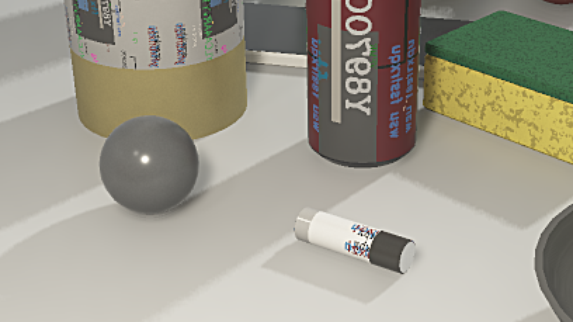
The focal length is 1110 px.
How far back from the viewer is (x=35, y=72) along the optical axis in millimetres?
631

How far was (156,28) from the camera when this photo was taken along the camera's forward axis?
52.2 cm

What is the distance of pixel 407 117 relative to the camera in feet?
1.697

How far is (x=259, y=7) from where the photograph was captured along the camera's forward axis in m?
0.693

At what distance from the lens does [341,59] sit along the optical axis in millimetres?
496

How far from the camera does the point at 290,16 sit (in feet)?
2.228

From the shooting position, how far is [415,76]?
0.512 metres

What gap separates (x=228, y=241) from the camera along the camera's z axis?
1.542ft
